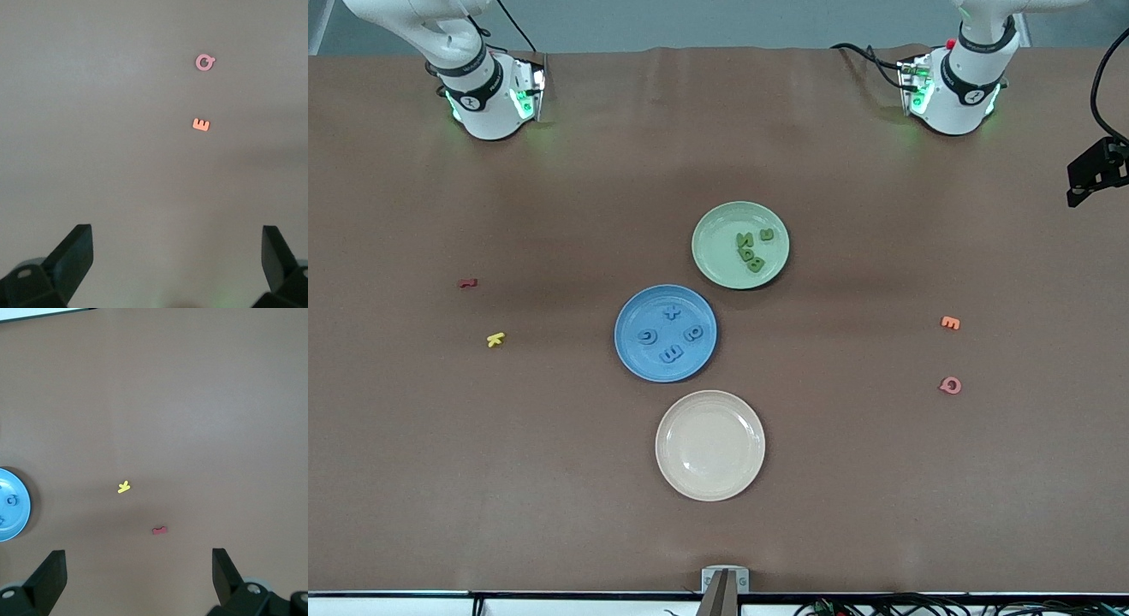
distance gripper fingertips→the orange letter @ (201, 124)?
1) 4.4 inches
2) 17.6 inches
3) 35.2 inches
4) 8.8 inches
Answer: 2)
